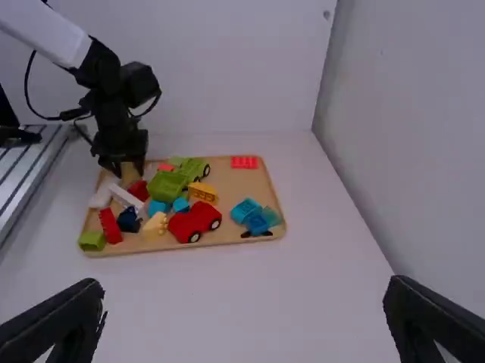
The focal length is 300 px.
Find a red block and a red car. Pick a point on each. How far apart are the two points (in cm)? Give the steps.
Red block: at (111, 231), depth ≈ 51.4 cm
Red car: at (187, 226), depth ≈ 53.3 cm
Offset across the image ≈ 12.9 cm
Depth offset = 53.3 - 51.4 = 1.9 cm
Total distance = √(offset across the image² + depth offset²) = √(12.9² + 1.9²) = 13.0 cm
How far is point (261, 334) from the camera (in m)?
0.42
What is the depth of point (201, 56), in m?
0.71
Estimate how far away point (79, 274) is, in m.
0.48
